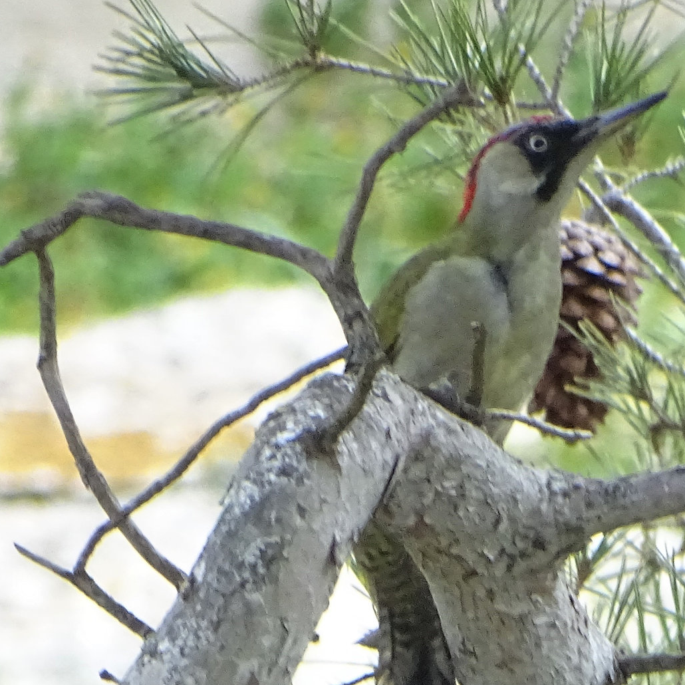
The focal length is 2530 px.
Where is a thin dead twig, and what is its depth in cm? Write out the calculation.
Location: (74, 432)
Endpoints: (35, 250), (174, 587)
Size in pixels = sqrt((174 - 35)**2 + (587 - 250)**2) = 365 px
True size ~ 16.3 cm
Depth = focal length * true size / size in pixels = 2530 * 16.3 / 365 = 113.0 cm
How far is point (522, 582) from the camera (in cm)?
123.1
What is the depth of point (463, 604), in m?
1.241
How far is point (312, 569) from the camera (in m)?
1.061
